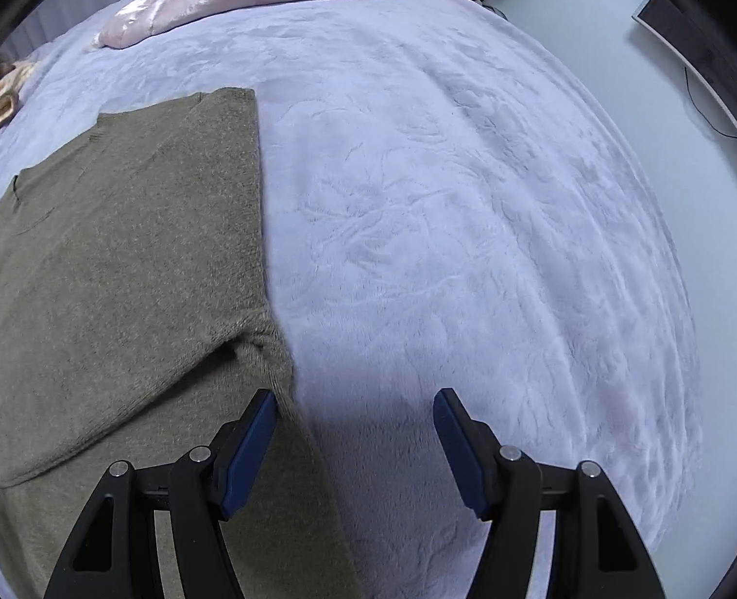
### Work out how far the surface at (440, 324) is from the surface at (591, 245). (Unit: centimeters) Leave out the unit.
15.2

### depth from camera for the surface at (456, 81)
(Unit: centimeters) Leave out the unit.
21.5

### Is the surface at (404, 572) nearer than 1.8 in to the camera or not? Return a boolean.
False

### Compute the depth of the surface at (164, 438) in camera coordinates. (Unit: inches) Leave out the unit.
4.1

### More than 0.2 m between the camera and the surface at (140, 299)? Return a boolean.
False

